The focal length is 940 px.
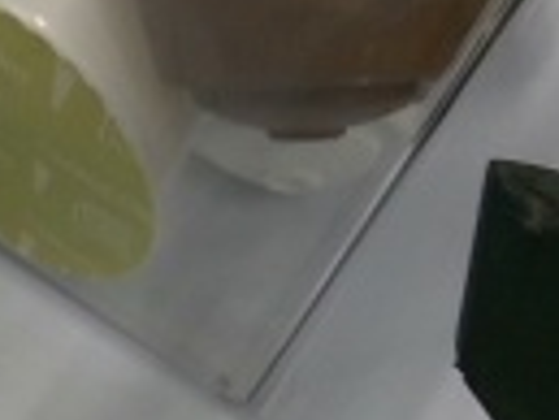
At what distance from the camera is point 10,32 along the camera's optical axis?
0.389 feet

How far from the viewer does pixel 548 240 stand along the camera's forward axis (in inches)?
3.77

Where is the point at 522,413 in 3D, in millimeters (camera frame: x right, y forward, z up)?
(24, 102, -21)

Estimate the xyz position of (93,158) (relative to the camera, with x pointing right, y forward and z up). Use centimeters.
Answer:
(-2.6, 12.8, 0.7)

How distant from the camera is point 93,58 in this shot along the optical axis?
11.8 centimetres

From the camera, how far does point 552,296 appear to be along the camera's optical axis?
9.6cm

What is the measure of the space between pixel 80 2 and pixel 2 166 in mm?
35

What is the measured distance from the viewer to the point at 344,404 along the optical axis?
0.16 meters

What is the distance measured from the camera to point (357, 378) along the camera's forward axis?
164 millimetres

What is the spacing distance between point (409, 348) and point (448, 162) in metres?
0.04

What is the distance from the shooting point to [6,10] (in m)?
0.12

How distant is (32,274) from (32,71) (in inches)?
2.02

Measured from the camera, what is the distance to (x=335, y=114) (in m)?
0.12

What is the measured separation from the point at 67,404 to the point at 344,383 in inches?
1.83

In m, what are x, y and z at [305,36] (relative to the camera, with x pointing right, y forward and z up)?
(0.002, 0.112, 0.020)

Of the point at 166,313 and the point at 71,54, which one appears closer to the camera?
the point at 71,54

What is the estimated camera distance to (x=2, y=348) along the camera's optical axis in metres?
0.15

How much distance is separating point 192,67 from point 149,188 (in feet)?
0.06
